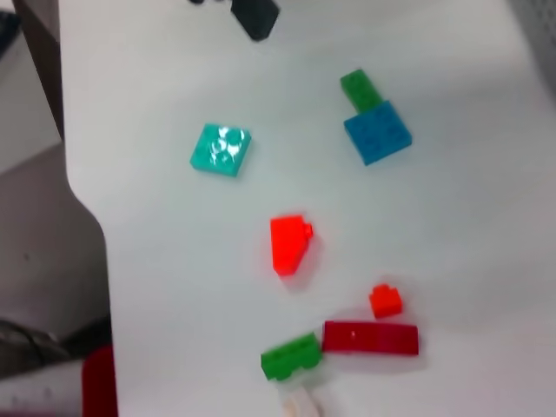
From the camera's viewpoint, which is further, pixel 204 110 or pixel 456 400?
pixel 204 110

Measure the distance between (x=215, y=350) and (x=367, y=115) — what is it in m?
0.166

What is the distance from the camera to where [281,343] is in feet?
0.939

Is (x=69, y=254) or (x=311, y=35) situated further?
(x=69, y=254)

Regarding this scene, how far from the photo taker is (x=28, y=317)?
0.887 m

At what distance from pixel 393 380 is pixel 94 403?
22.07 inches

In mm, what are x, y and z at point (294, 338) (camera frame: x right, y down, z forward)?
(6, 69, 286)

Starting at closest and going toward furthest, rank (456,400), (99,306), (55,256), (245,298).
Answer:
1. (456,400)
2. (245,298)
3. (55,256)
4. (99,306)

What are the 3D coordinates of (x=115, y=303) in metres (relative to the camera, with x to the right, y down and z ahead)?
(-0.100, 0.055, 0.317)

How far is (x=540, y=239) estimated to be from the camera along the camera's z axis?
11.05 inches

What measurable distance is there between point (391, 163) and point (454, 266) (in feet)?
0.238

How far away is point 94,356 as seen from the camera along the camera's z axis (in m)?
0.729

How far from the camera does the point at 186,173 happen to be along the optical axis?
34.6 cm

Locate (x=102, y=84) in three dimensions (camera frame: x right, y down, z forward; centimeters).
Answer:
(-13.4, -9.5, 39.5)

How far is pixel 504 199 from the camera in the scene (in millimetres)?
294

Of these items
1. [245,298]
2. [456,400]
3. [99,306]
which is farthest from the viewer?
[99,306]

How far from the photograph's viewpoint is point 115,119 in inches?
14.90

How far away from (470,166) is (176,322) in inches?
7.56

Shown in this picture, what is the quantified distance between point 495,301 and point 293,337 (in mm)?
107

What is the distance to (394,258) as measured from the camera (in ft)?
0.961

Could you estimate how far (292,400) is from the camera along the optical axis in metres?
0.263

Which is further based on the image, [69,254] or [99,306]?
[99,306]
